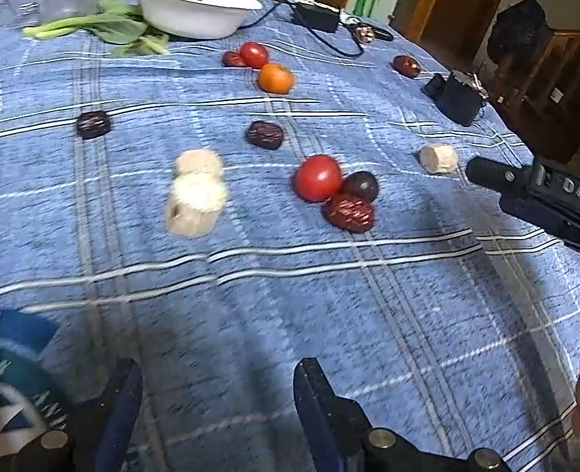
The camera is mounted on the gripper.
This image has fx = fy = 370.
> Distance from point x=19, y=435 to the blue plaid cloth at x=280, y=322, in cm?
~13 cm
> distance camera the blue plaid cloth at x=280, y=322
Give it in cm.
~18 cm
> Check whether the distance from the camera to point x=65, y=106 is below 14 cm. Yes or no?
no
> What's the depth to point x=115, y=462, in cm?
~7 cm
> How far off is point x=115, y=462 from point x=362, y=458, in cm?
~6 cm
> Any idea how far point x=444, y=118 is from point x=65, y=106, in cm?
~41 cm
